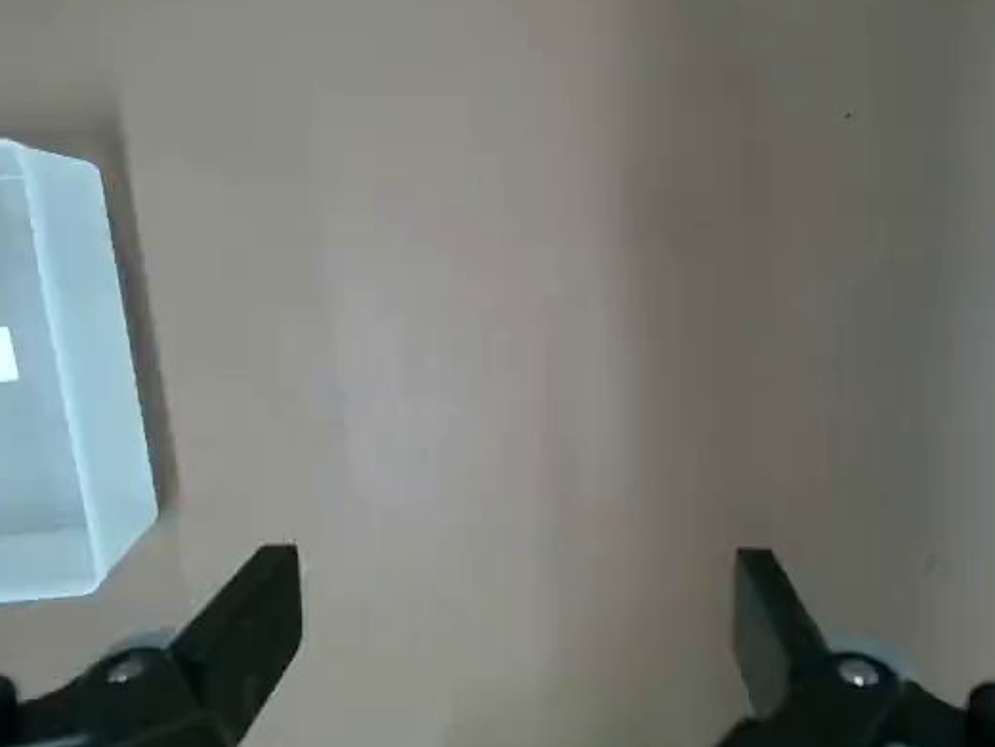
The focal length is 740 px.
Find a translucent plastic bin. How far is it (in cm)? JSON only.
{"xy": [50, 486], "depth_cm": 61.6}
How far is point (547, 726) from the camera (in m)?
0.666
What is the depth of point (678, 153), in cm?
59.4
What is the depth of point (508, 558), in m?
0.641
